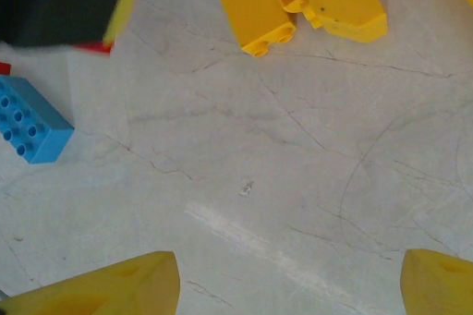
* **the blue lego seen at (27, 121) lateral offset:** 176 millimeters to the left.
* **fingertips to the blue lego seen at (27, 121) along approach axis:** 154 millimeters.
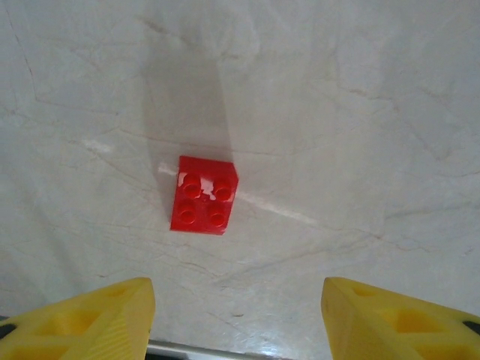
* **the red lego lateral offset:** 15 millimeters to the left.
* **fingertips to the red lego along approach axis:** 68 millimeters.
